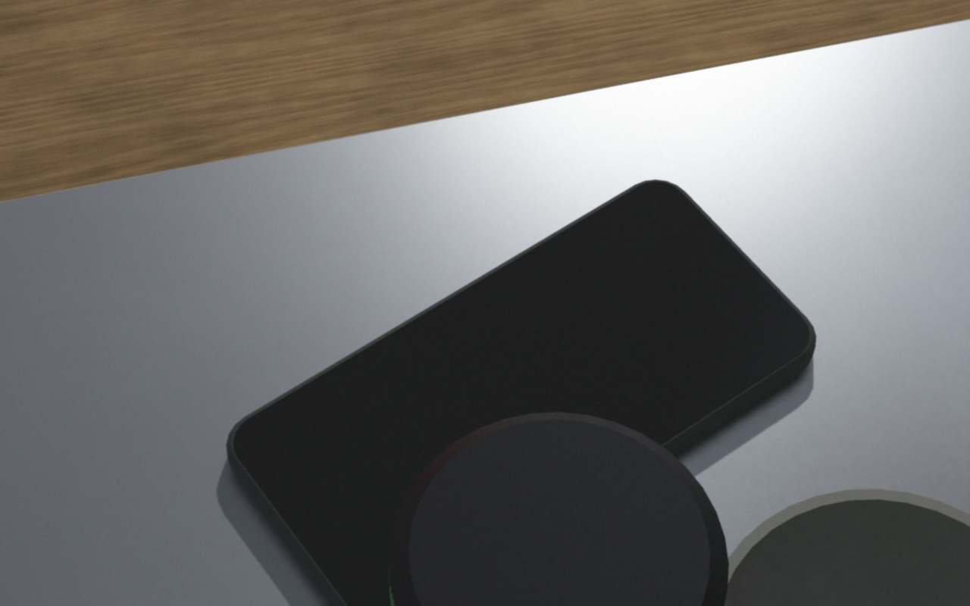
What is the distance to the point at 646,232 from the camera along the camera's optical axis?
0.56 meters

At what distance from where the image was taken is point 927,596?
507 mm

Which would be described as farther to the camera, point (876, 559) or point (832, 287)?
point (832, 287)

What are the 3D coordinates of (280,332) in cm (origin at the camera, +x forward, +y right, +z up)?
(55.5, -5.7, -0.8)

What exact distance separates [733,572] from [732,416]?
59 mm

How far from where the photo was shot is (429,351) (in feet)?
1.78

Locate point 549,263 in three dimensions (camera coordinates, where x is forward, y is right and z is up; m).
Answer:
(0.558, 0.018, 0.011)

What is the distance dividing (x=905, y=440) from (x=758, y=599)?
7.0 cm

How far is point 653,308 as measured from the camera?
55.0 centimetres

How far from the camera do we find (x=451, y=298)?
55.2cm

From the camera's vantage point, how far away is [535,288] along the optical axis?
554mm

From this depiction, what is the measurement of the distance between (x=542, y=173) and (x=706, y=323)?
0.07 metres

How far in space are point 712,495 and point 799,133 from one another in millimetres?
126

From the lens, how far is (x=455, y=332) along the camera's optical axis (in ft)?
1.79

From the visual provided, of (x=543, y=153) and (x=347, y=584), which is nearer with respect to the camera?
(x=347, y=584)

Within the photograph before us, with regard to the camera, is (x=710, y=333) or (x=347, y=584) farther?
(x=710, y=333)

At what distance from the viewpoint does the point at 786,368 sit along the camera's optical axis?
54.1 cm

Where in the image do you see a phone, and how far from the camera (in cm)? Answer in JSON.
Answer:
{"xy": [515, 345], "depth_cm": 54.3}
